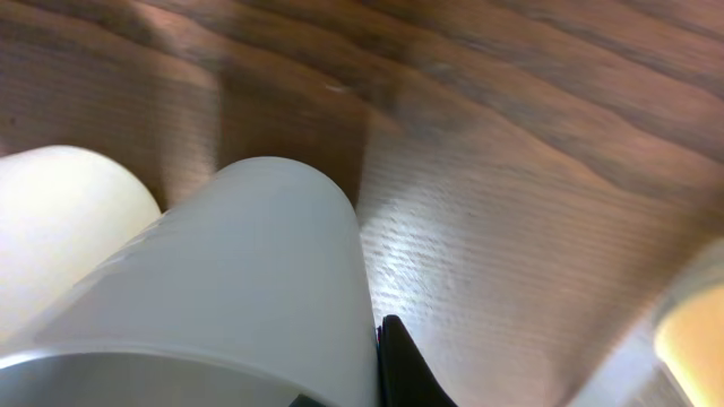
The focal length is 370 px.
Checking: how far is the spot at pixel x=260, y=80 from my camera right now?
0.117 m
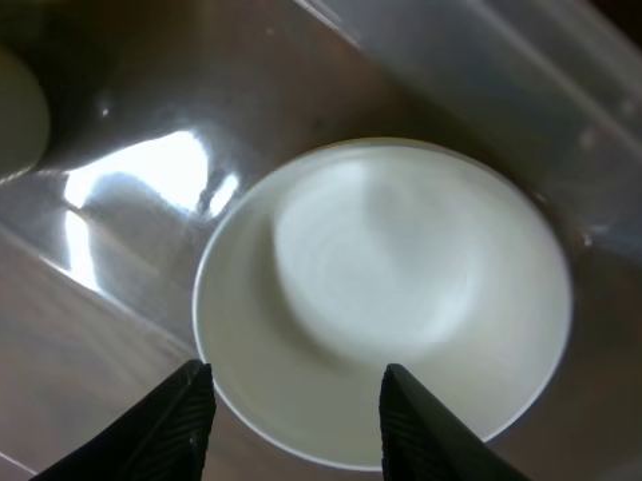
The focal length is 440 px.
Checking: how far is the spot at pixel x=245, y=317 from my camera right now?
0.162 m
